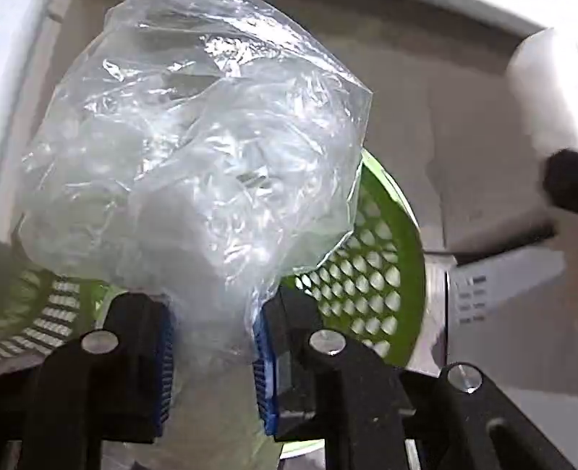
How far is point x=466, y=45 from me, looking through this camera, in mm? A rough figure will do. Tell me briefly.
It's roughly 297 mm from the lens.

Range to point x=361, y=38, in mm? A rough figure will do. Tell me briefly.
294 mm or so.

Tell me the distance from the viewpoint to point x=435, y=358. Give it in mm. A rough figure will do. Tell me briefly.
Roughly 1165 mm from the viewpoint.

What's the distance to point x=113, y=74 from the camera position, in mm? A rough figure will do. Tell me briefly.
It's roughly 98 mm from the lens.

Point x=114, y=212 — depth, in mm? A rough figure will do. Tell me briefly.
90 mm.

